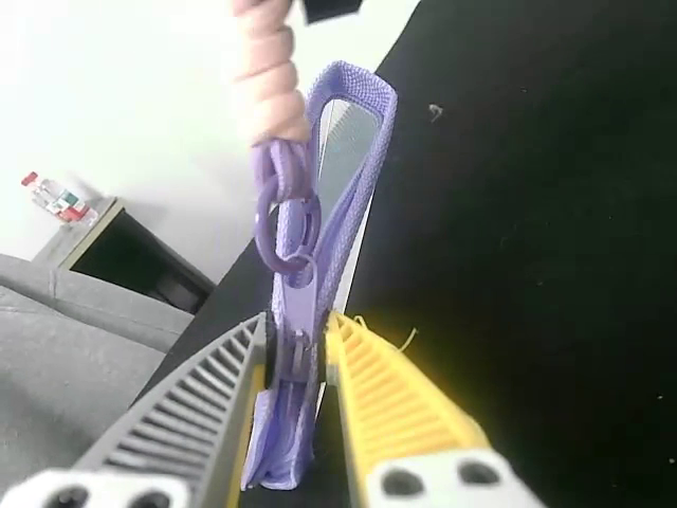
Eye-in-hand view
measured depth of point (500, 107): 0.384 m
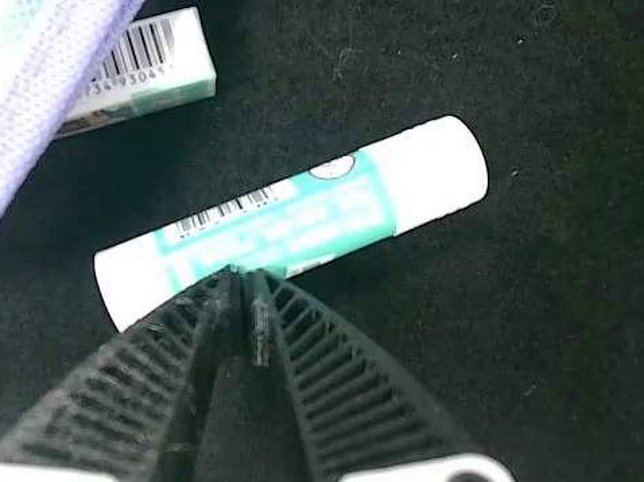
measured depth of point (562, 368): 0.174 m
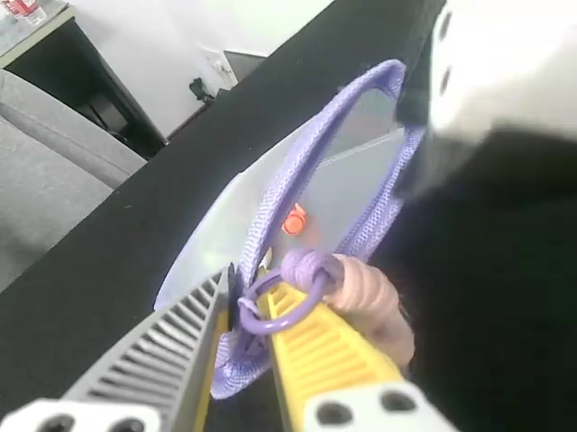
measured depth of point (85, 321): 0.358 m
